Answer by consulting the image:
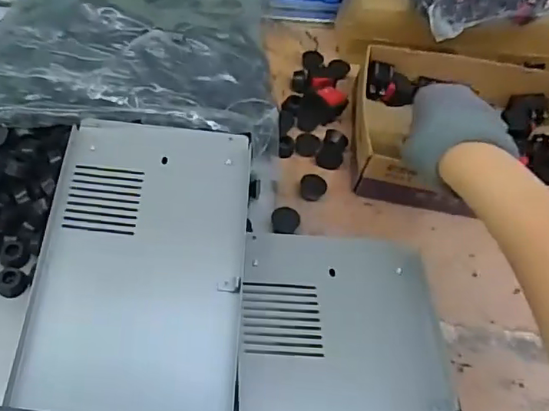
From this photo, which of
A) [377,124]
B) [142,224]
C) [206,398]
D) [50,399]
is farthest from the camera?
[377,124]

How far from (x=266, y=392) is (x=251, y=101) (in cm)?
25.9

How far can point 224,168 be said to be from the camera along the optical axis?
0.45 m

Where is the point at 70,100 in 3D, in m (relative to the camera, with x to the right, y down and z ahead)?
(-0.185, -0.095, 0.454)

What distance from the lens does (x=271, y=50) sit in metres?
0.63

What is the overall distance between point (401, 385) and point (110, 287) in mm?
225

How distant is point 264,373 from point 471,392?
16.1 cm

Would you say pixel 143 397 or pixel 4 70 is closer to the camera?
pixel 143 397

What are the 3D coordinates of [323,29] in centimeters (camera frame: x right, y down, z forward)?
(5.6, -21.7, 66.5)

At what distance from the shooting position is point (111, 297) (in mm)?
395

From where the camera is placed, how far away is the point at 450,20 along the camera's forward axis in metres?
0.56

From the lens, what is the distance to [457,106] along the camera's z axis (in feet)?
1.47

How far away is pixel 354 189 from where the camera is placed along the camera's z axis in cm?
52.6

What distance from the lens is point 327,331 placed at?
0.43 metres

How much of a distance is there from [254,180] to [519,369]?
0.841 ft

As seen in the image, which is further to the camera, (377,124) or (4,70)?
(377,124)

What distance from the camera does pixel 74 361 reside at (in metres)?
0.37

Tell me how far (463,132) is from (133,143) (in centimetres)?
26.7

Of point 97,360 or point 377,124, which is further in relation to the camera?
point 377,124

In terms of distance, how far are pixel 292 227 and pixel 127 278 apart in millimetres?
158

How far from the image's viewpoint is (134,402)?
0.37 metres

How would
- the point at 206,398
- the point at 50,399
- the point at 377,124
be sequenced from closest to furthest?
1. the point at 50,399
2. the point at 206,398
3. the point at 377,124

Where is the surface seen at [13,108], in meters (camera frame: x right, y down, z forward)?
(-0.230, -0.085, 0.433)
